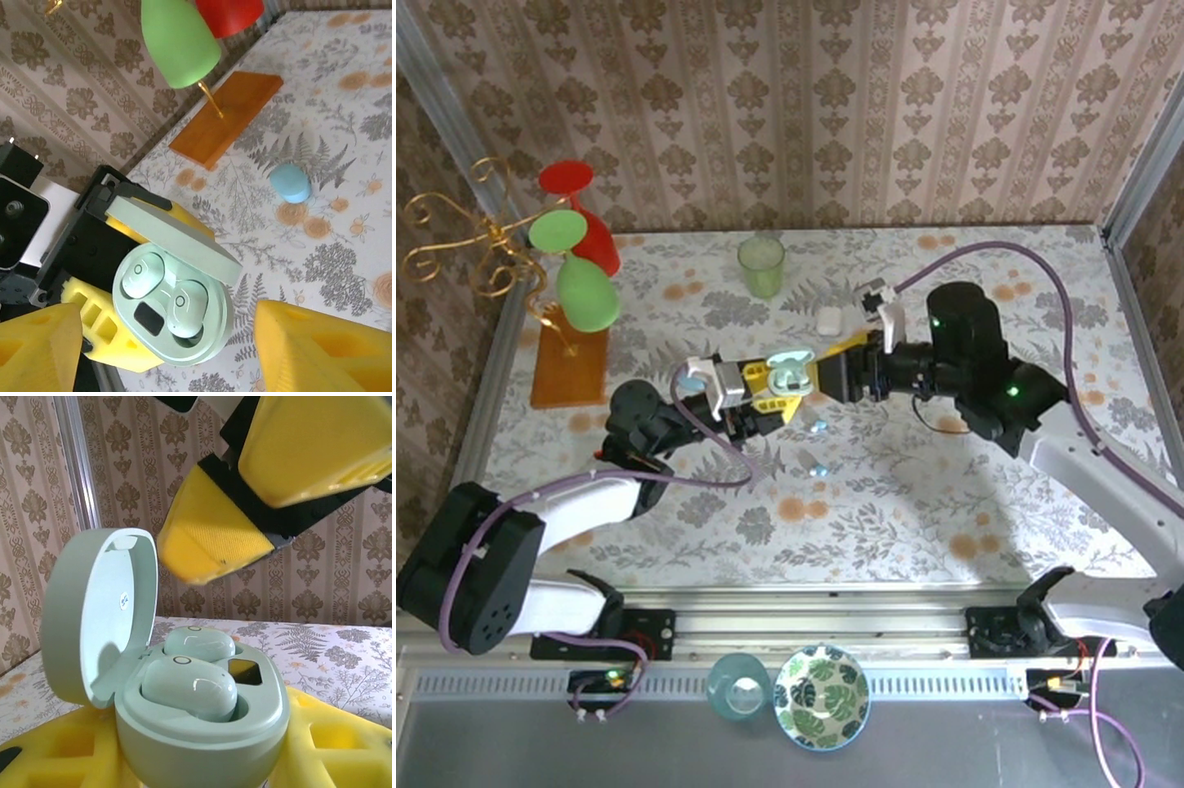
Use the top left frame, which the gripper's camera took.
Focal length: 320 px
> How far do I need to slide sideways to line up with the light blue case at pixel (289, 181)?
right 16.6 centimetres
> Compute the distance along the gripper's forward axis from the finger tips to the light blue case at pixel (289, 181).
31.5 centimetres
